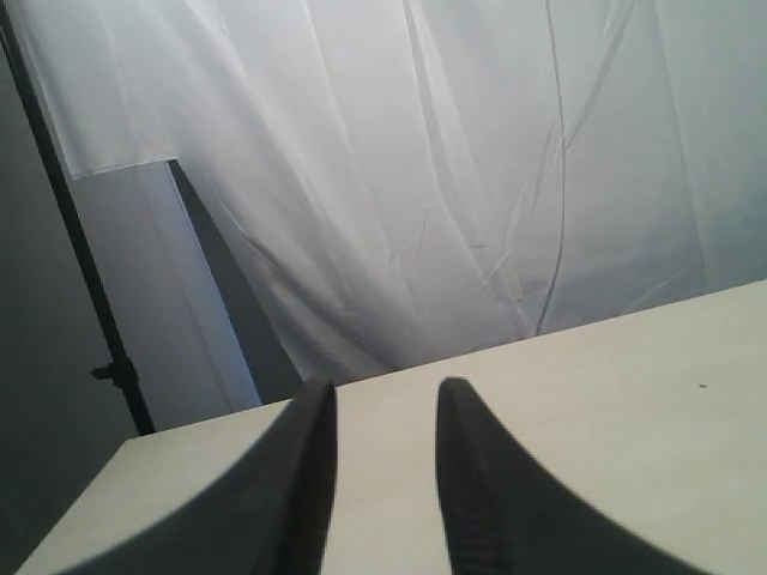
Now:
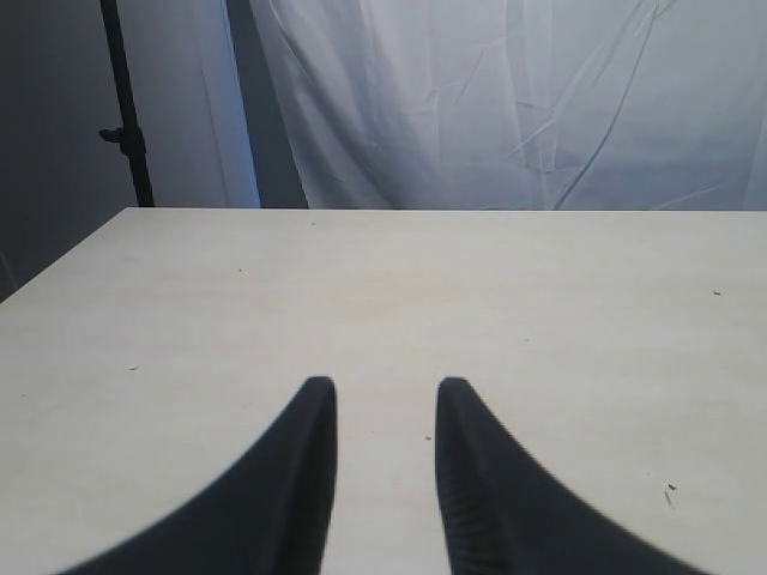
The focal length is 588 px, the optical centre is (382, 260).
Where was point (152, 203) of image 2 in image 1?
[153, 430]
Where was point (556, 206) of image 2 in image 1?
[537, 328]
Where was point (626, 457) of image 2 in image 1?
out of view
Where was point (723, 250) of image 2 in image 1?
[698, 336]
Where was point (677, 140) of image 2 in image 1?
[625, 242]
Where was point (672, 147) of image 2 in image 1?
[623, 250]
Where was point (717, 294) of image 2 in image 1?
[703, 386]
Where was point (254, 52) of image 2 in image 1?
[226, 261]
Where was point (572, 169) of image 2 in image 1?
[540, 291]
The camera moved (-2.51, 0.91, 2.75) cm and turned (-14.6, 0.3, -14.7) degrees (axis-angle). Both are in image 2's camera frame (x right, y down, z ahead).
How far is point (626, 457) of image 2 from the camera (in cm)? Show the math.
Same point in image 1: out of view, so can't triangulate
Depth ≈ 33.2 cm
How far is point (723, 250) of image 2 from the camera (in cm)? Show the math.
Same point in image 1: (698, 336)
Lens distortion: small
Corrected for the turn = (698, 336) rotated by (14.6, -0.3, 14.7) degrees = (679, 263)
Parallax in x = 679 − 723 = -44 px
Pixels from centre = 679 − 382 = 297 px
Depth = (focal length × move right − pixels from centre × move ahead) / parallax = (588 × (-2.51) − 297 × 2.75) / (-44) = (-1475.88 − 816.75) / (-44) = -2292.63 / (-44) = 52.1 cm
